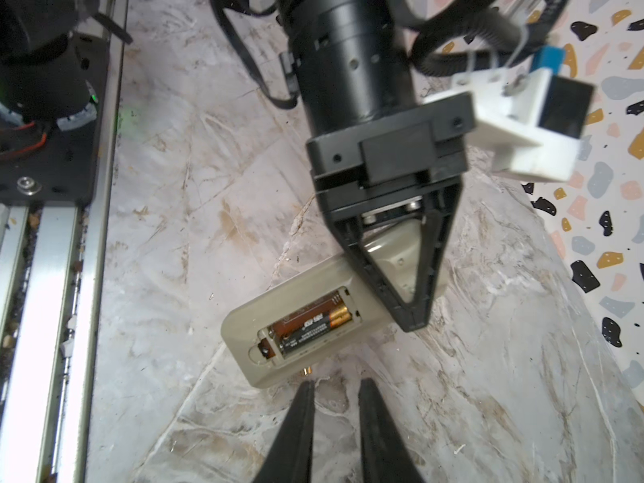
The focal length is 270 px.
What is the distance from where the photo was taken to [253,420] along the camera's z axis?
22.7 centimetres

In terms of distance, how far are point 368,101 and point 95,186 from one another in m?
0.268

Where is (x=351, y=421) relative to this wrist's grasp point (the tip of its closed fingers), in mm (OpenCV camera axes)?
(23, 107, 158)

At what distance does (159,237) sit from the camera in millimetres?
260

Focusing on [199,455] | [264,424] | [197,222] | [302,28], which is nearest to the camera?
[302,28]

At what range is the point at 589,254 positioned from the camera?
0.499 m

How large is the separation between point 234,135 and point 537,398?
504 mm

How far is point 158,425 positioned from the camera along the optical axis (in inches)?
8.14

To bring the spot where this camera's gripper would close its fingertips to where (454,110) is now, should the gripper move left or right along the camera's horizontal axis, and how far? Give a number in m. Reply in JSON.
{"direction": "right", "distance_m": 0.043}

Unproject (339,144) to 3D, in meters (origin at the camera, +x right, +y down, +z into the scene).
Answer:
(0.007, -0.032, 0.096)

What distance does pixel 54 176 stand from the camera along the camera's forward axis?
0.793 feet

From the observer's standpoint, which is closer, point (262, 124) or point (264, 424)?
point (264, 424)

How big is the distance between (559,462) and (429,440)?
0.196 m

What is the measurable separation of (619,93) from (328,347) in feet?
2.216

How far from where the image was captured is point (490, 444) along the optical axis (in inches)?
11.56

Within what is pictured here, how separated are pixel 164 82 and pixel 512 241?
57.3cm

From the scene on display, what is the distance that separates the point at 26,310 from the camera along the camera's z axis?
209mm

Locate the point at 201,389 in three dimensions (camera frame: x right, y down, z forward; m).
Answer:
(-0.095, 0.110, 0.224)

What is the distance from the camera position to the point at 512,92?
133 mm

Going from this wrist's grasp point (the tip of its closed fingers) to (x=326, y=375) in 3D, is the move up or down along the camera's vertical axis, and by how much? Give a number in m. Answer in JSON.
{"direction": "down", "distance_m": 0.070}

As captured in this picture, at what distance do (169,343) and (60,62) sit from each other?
22.3cm

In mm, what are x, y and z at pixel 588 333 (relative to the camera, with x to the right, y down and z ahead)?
(460, 148, 442)

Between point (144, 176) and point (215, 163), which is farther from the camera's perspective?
point (215, 163)

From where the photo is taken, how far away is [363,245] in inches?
5.03

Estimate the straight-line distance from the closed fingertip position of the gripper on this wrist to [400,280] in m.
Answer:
0.071

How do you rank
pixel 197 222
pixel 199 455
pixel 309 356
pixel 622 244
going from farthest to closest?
pixel 622 244 > pixel 197 222 > pixel 199 455 > pixel 309 356

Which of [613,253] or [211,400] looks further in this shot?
[613,253]
